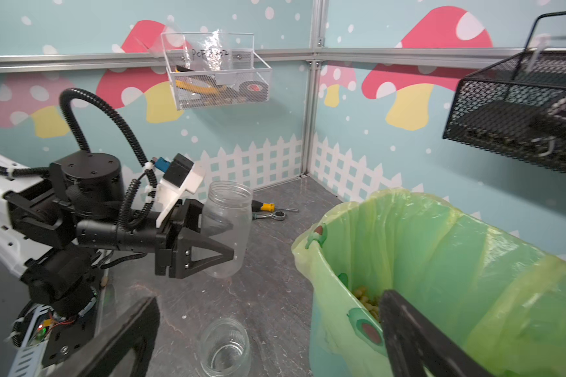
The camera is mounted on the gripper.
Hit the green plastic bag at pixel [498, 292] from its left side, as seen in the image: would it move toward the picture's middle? No.
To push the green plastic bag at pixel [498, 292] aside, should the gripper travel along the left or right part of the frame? Right.
